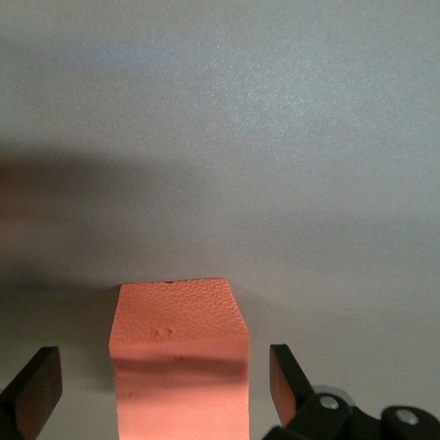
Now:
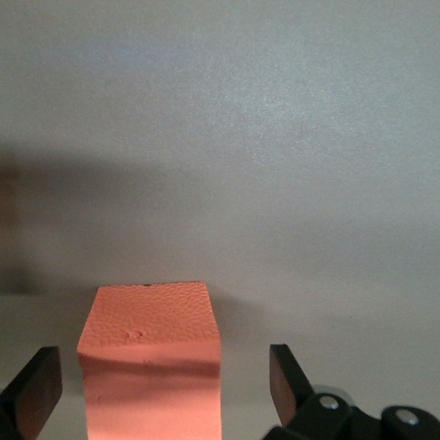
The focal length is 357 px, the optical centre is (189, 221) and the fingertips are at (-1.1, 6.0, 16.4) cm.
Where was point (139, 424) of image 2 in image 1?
[168, 420]
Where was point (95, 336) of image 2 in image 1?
[125, 334]
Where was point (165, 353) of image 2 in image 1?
[195, 349]
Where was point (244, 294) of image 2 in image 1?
[266, 290]
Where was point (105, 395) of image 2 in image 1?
[135, 392]
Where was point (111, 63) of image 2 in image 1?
[135, 62]
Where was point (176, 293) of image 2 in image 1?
[199, 290]
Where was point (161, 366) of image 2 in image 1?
[191, 363]
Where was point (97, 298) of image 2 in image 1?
[121, 295]
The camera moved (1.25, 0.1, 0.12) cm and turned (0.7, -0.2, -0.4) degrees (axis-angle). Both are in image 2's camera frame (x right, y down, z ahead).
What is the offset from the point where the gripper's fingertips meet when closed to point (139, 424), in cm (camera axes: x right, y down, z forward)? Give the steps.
In image 1: (168, 420)
Lens distortion: small
Corrected for the turn = (168, 420) rotated by (-0.7, 0.2, 0.4) degrees = (168, 426)
Shift in x = 168 - 139 = 29 px
Pixels from centre = 168 - 189 = -21 px
Depth = (focal length × move right - pixels from centre × move ahead) / shift = (357 × 1.25 - (-21) × 0.12) / 29 = (446.25 - (-2.52)) / 29 = 448.77 / 29 = 15.5 cm
Right of the camera = (x - centre x) × depth / focal length = (139 - 189) × 15.5 / 357 = -2.2 cm
Down from the camera = (y - centre y) × depth / focal length = (424 - 221) × 15.5 / 357 = 8.8 cm
From the fingertips = (right, down, depth) - fingertips = (-2.2, 8.8, 15.5) - (-1.1, 6.0, 16.4) = (-1.1, 2.8, -0.9) cm
Between the fingers? no
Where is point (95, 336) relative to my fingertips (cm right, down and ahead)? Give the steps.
In image 1: (125, 334)
Lens distortion: small
Corrected for the turn = (125, 334) rotated by (-0.7, 0.2, 0.4) degrees = (125, 338)
Shift in x = 125 - 95 = 30 px
Pixels from centre = 125 - 189 = -64 px
Depth = (focal length × move right - pixels from centre × move ahead) / shift = (357 × 1.25 - (-64) × 0.12) / 30 = (446.25 - (-7.68)) / 30 = 453.93 / 30 = 15.1 cm
Right of the camera = (x - centre x) × depth / focal length = (95 - 189) × 15.1 / 357 = -4.0 cm
Down from the camera = (y - centre y) × depth / focal length = (336 - 221) × 15.1 / 357 = 4.9 cm
From the fingertips = (right, down, depth) - fingertips = (-4.0, 4.9, 15.1) - (-1.1, 6.0, 16.4) = (-2.9, -1.1, -1.3) cm
Between the fingers? maybe
